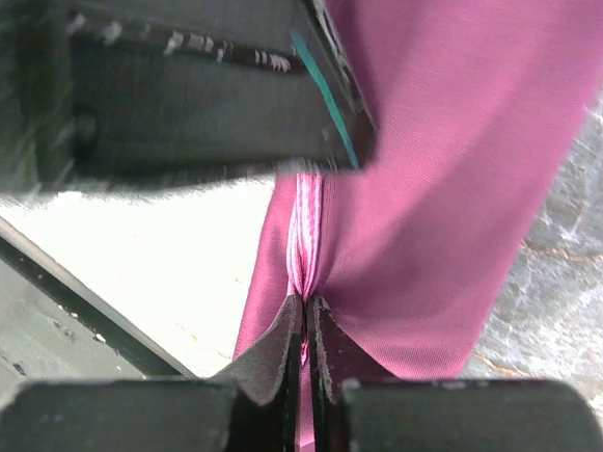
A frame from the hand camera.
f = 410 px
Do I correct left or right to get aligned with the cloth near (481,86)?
right
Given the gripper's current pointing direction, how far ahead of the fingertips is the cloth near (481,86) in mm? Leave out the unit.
26
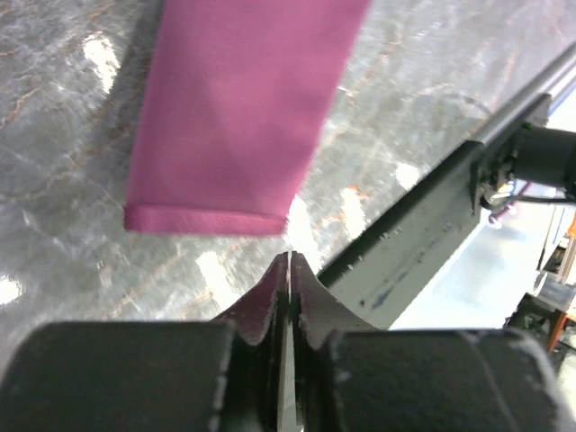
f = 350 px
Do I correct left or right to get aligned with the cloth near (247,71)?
left
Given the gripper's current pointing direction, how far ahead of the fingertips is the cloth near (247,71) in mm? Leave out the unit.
55
